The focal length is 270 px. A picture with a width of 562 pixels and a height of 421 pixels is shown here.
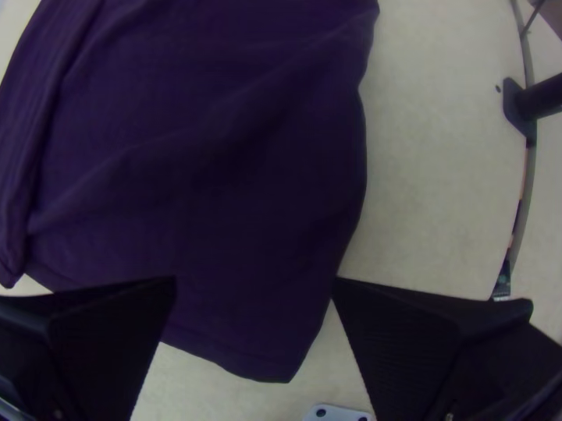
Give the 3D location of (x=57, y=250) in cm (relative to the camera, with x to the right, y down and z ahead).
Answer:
(-17.7, 3.2, 15.9)

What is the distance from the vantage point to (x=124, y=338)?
0.200 ft

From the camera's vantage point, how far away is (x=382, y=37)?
157mm

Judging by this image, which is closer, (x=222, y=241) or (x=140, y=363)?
(x=140, y=363)

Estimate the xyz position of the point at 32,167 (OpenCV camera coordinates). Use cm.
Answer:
(-19.9, -3.7, 14.7)

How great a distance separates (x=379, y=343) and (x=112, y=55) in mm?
239

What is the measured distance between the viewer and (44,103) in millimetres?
144

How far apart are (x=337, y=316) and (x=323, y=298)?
0.64 inches

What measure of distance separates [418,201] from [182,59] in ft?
0.603

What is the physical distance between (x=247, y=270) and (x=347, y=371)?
0.103m

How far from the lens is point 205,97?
0.514ft

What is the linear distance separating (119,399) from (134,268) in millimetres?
118

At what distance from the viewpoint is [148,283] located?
0.080 m

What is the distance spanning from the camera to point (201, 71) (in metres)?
0.156

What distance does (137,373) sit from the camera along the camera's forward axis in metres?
0.067

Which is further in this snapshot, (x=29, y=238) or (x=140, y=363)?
(x=29, y=238)

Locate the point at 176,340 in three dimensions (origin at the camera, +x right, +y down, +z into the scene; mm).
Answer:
(-70, 90, 160)

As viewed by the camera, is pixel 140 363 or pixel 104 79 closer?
pixel 140 363

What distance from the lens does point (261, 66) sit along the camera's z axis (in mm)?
156

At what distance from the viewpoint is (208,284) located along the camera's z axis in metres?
0.160

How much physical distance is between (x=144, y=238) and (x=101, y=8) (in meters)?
0.210
